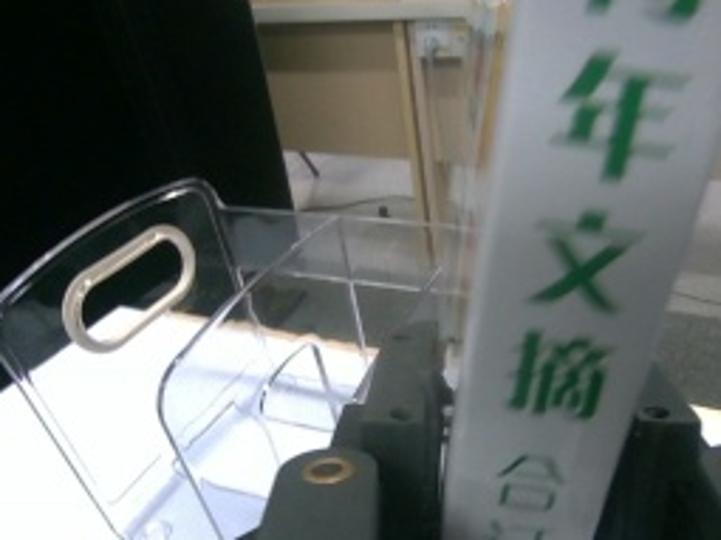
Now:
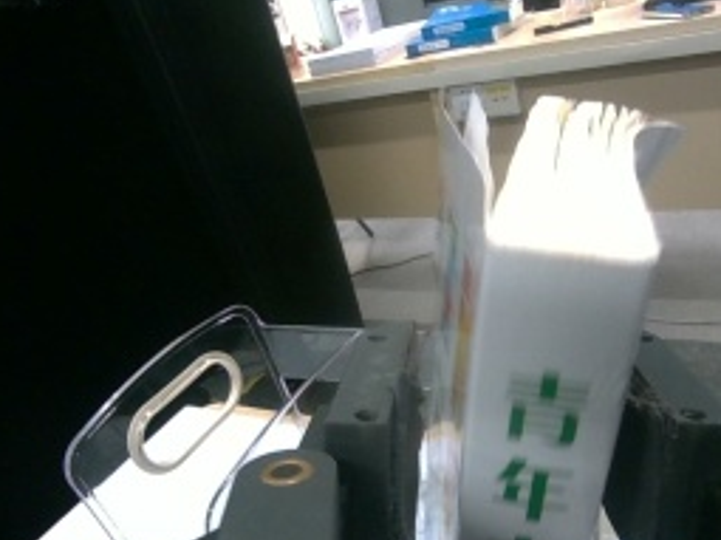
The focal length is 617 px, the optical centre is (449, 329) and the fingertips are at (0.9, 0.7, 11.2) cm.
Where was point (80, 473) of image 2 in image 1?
[8, 344]
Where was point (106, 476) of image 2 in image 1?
[42, 358]
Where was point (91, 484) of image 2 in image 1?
[26, 365]
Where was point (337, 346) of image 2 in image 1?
[297, 237]
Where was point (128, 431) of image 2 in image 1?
[62, 302]
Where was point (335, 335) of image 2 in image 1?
[292, 223]
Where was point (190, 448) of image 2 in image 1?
[136, 327]
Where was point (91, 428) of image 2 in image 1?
[22, 290]
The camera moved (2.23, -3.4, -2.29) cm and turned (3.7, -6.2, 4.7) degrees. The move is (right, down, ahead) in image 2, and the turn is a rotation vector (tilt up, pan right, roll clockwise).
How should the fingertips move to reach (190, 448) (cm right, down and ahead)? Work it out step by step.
Match in image 1: (136, 327)
Lens distortion: small
Corrected for the turn = (136, 327) rotated by (-3.7, 6.2, -4.7) degrees = (217, 388)
Parallax in y = 388 - 448 = -60 px
Pixels from centre = 388 - 329 = 59 px
Depth = (focal length * move down - pixels from centre * move ahead) / parallax = (617 * (-3.4) - 59 * (-2.29)) / (-60) = (-2097.8 - (-135.11)) / (-60) = -1962.69 / (-60) = 32.7 cm
Right of the camera = (x - centre x) * depth / focal length = (190 - 449) * 32.7 / 617 = -13.7 cm
Down from the camera = (y - centre y) * depth / focal length = (448 - 329) * 32.7 / 617 = 6.3 cm
Offset = (right, down, depth) - fingertips = (-13.7, 6.3, 32.7) - (0.9, 0.7, 11.2) = (-14.6, 5.6, 21.5) cm
Between the fingers? no
